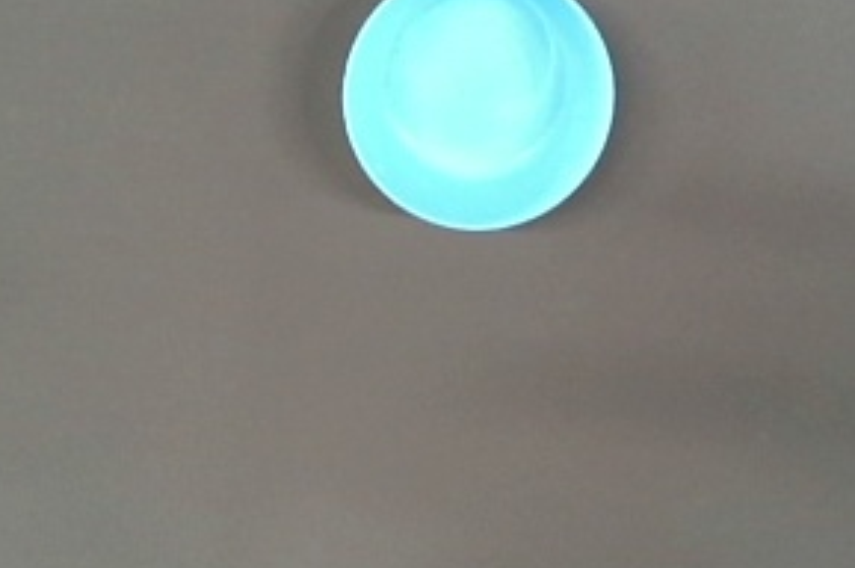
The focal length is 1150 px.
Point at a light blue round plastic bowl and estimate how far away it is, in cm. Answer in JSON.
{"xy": [480, 78], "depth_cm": 54.4}
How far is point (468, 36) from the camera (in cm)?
53.7
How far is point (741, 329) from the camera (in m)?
0.592
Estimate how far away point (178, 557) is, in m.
0.626
